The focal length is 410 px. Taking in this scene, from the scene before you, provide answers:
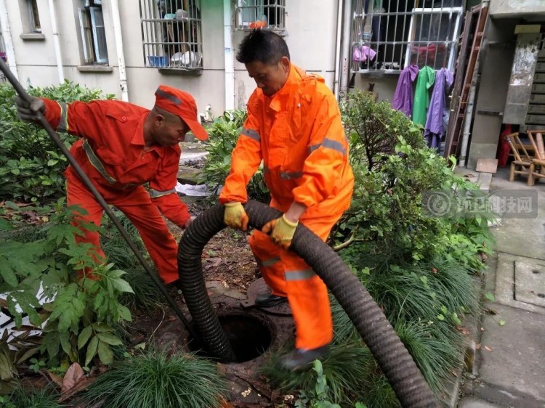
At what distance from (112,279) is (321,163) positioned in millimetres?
1340

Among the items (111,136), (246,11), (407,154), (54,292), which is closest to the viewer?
(54,292)

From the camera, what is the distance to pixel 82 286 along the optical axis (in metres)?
2.34

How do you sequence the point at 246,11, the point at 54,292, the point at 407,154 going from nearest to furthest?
the point at 54,292 → the point at 407,154 → the point at 246,11

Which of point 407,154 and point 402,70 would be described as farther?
point 402,70

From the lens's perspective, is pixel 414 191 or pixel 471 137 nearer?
pixel 414 191

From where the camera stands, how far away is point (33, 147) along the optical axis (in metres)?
4.97

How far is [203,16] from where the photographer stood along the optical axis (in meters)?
8.48

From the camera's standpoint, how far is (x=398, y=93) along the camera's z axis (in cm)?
753

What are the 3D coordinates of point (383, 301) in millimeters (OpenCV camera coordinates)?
(832, 734, 3107)

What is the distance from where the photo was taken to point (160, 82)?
30.8ft

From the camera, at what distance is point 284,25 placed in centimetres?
795

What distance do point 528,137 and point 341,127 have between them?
6.77 m

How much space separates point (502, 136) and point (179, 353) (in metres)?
7.19

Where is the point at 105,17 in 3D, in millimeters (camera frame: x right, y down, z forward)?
(-3759, -4183, 9289)

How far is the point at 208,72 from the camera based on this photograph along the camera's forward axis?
8875 mm

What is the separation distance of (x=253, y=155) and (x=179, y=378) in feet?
4.64

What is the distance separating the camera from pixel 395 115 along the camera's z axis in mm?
3779

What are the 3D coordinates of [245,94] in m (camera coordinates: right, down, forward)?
(-0.56, -2.32, 8.77)

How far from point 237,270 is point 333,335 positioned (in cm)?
142

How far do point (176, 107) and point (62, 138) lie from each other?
9.41 feet

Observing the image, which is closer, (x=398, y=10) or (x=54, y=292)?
(x=54, y=292)

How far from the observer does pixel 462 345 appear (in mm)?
2893
